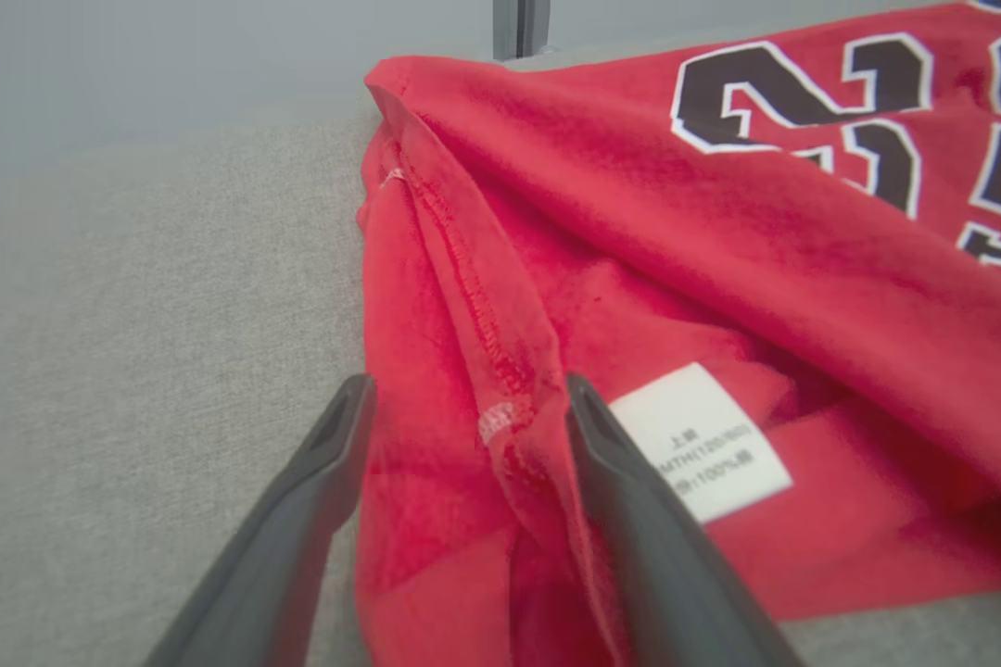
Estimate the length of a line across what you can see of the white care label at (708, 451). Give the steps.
Physical span ≈ 2.9 cm
Endpoints: (655, 381), (749, 505)
Apparent span = sqrt((749 - 655)^2 + (505 - 381)^2) = 156 px
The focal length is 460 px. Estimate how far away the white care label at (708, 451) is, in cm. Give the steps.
Distance = focal length * physical span / apparent span = 460 * 2.9 / 156 = 8.6 cm
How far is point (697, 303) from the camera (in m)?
0.12
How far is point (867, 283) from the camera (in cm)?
10.7
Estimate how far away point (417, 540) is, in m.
0.10
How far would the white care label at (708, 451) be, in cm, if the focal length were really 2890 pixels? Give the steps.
Distance = focal length * physical span / apparent span = 2890 * 2.9 / 156 = 53.7 cm
